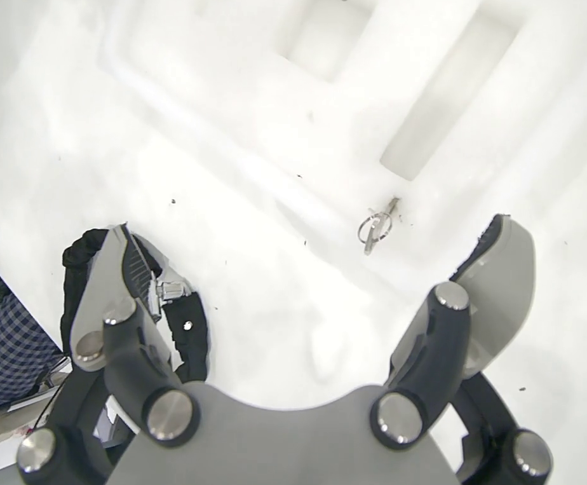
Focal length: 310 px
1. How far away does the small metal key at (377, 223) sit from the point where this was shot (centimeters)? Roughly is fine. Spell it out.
Eighteen centimetres.
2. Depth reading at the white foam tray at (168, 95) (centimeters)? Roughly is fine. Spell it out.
Twenty-four centimetres.
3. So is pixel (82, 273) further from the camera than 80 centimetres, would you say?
Nope.
